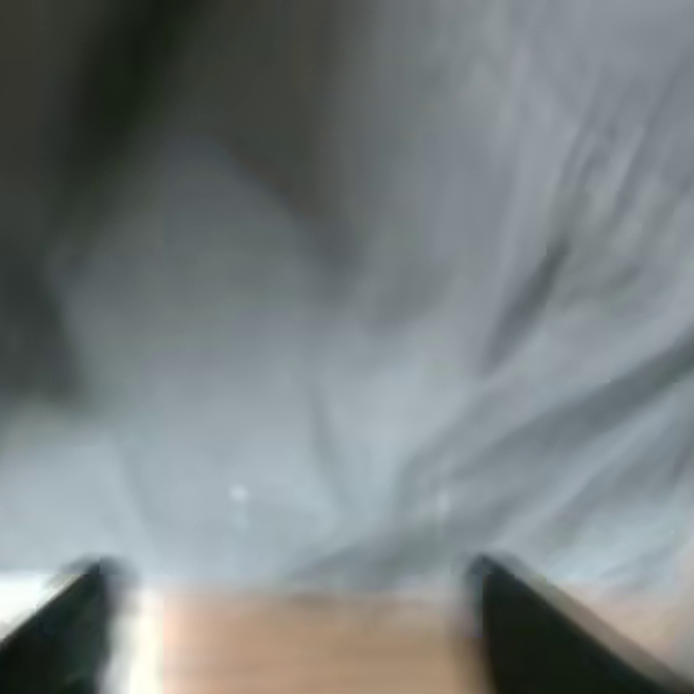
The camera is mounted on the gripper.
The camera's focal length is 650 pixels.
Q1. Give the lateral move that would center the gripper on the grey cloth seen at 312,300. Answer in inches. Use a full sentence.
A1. Measured left/right from the fingertips, the grey cloth seen at 312,300 sits 0.2 inches to the right.

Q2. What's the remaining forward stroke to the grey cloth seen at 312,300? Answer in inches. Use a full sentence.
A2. Depth-wise, along the approach, the grey cloth seen at 312,300 lies in front of the fingers by 4.3 inches.

